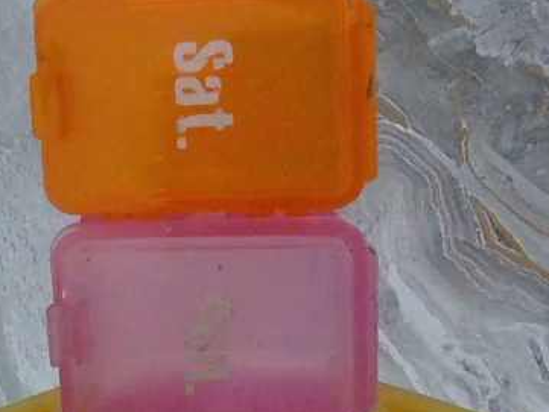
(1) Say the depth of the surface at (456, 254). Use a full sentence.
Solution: The distance from the camera to the surface at (456, 254) is 184 mm.
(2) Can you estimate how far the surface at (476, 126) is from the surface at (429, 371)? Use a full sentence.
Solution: From the surface at (429, 371) to the surface at (476, 126) it is 75 mm.
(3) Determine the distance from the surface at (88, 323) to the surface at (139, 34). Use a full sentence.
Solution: As the crow flies, the surface at (88, 323) to the surface at (139, 34) is 35 mm.
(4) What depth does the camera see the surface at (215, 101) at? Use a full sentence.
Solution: Looking through the camera, the surface at (215, 101) is about 68 mm away.
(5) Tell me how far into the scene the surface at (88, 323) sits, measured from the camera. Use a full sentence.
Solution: The camera is separated from the surface at (88, 323) by 72 mm.
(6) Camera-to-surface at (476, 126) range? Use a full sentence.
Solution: The camera is separated from the surface at (476, 126) by 188 mm.
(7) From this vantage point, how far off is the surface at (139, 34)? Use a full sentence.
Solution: The depth of the surface at (139, 34) is 67 mm.
